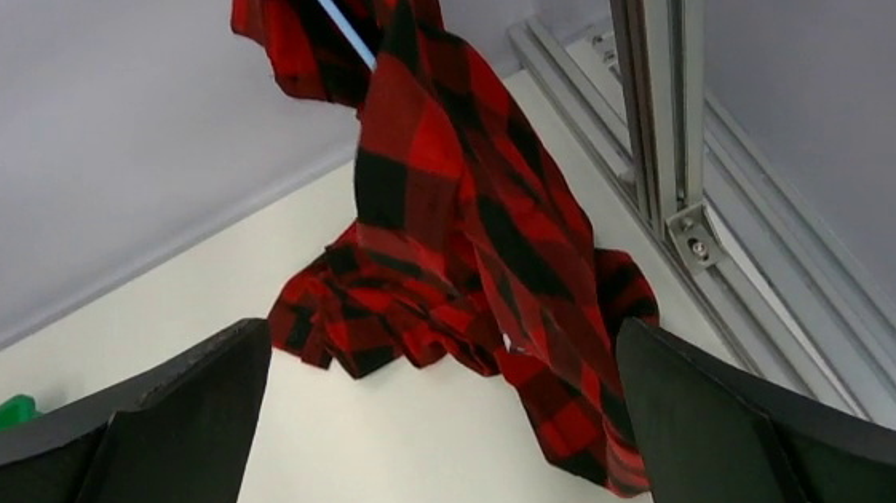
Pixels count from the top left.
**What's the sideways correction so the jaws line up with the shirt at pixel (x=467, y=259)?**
right by 10 millimetres

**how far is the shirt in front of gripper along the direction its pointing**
84 millimetres

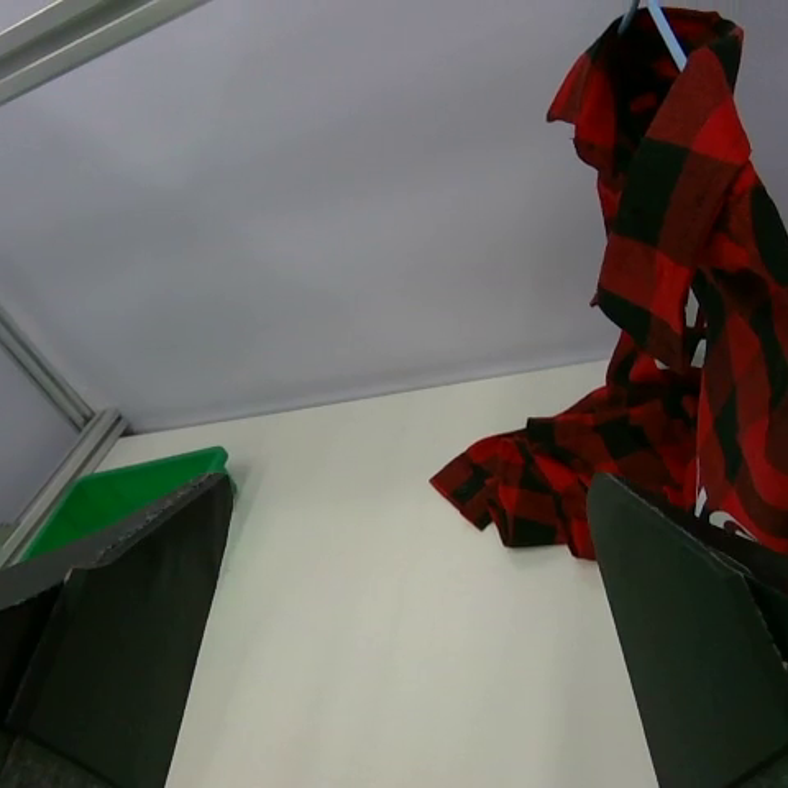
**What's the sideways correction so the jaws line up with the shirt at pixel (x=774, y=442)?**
right by 137 millimetres

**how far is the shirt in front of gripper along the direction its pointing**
61 millimetres

